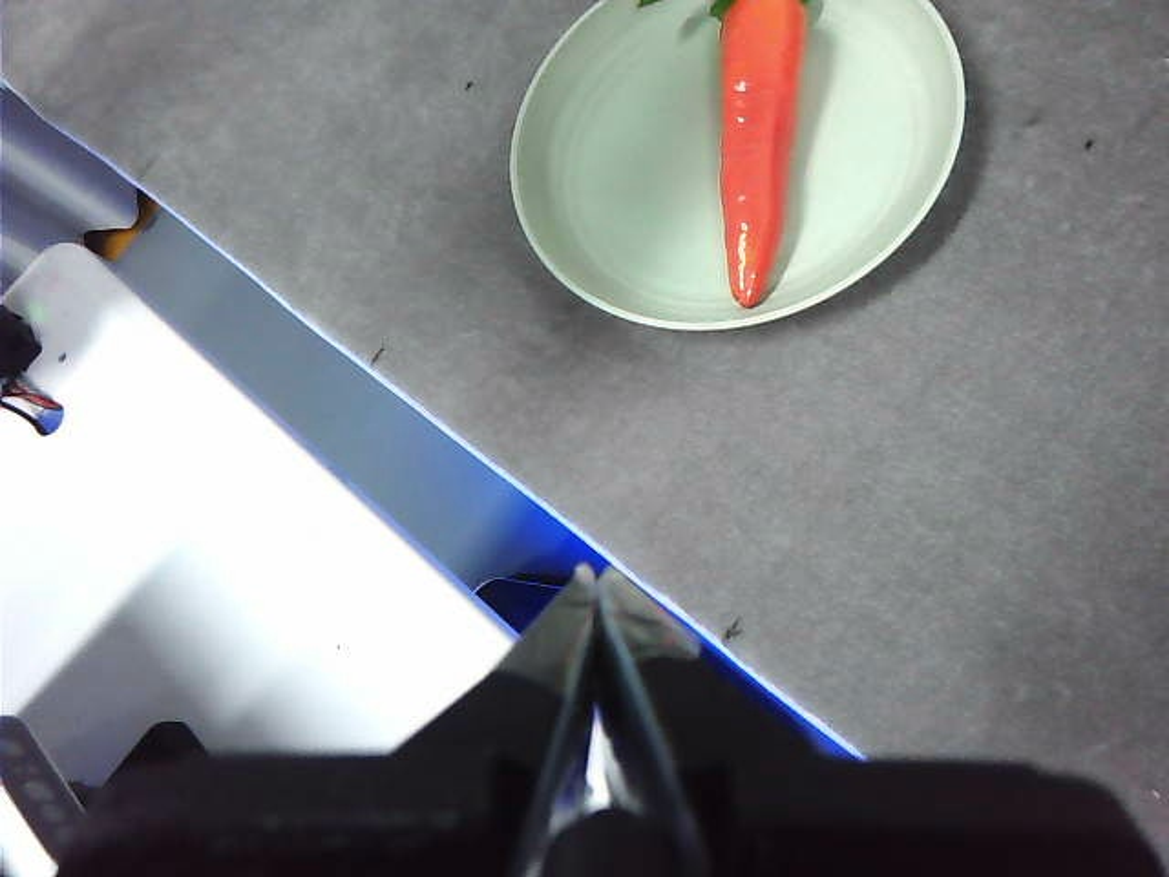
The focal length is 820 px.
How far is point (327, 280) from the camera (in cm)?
43.2
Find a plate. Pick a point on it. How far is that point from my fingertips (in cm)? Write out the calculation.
Where the fingertips would meet: pixel (598, 594), depth: about 13.4 cm
Plate: pixel (631, 165), depth: about 40.1 cm
Ahead = object depth - fingertip depth = 40.1 - 13.4 = 26.7 cm
Right of the fingertips: about 1.6 cm
Down from the fingertips: about -15.8 cm
Straight-line distance = sqrt(ahead^2 + right^2 + down^2) = sqrt(26.7^2 + 1.6^2 + (-15.8)^2) = 31.1 cm
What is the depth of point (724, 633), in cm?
32.5
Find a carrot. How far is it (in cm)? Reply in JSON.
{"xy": [758, 148], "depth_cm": 34.8}
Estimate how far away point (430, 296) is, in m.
0.412
